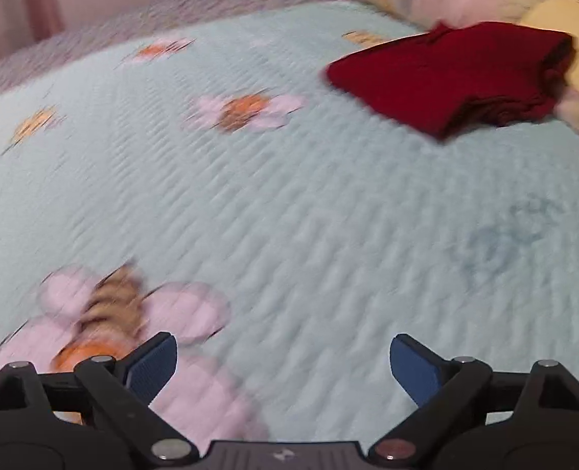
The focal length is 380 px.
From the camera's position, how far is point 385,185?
0.297 metres

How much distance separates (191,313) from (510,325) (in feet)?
0.633

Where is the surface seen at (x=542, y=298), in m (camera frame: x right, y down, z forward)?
(0.165, 0.040, 0.208)

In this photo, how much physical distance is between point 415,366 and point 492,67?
1.490 ft

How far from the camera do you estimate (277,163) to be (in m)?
0.331

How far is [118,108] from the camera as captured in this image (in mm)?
478

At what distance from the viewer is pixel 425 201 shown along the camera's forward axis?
0.279m

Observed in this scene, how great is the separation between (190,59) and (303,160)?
406 mm

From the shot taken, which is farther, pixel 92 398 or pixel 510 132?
pixel 510 132

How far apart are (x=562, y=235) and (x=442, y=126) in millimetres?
149

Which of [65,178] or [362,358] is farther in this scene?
[65,178]

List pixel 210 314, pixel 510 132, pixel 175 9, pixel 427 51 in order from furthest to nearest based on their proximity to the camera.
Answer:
pixel 175 9 → pixel 427 51 → pixel 510 132 → pixel 210 314

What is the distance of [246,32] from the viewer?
70.8cm

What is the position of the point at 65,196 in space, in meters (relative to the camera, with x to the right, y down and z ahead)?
(-0.219, -0.039, 0.329)

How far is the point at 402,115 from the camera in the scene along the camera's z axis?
0.366 metres

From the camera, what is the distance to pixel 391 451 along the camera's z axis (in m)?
0.055

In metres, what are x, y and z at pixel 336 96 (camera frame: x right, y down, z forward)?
(0.054, -0.161, 0.426)

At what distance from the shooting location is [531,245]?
0.788ft

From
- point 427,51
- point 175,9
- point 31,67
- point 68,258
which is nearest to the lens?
point 68,258

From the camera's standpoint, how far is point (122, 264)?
256mm

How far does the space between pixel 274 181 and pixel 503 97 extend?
275 mm

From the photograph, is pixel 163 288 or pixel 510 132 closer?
pixel 163 288

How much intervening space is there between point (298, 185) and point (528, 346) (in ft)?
0.675
